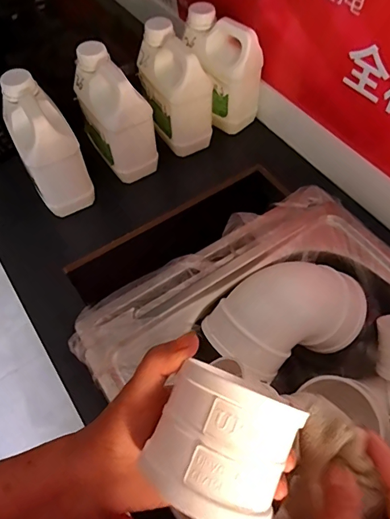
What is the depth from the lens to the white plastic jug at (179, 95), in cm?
66.1
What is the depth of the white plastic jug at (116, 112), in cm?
63.4
